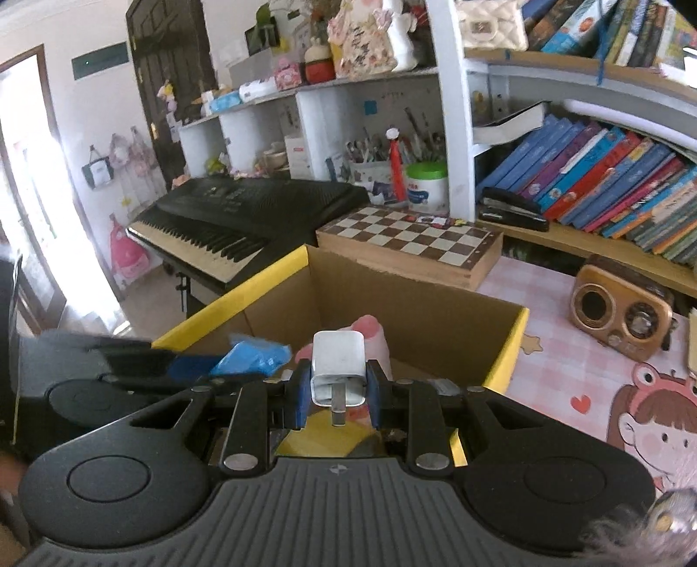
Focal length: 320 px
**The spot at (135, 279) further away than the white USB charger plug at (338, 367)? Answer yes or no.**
Yes

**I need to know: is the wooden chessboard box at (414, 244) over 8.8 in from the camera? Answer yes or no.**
Yes

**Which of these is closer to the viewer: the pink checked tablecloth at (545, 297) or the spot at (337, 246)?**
The pink checked tablecloth at (545, 297)

